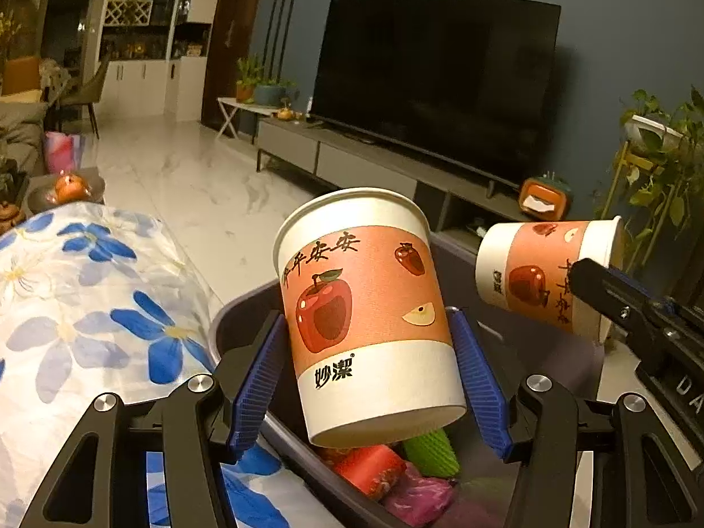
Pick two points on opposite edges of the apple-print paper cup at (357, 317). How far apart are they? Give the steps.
Actual span ≈ 4.6 cm
Opposite edges: (289, 331), (442, 301)
Apparent span = sqrt((442 - 289)^2 + (331 - 301)^2) = 156 px
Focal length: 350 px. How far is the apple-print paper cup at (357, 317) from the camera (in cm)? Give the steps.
Depth = focal length * actual span / apparent span = 350 * 4.6 / 156 = 10.3 cm
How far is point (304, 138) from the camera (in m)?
1.90
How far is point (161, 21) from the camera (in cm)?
337.9
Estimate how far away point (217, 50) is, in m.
3.45
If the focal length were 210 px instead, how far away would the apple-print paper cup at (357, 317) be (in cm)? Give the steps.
Depth = focal length * actual span / apparent span = 210 * 4.6 / 156 = 6.2 cm
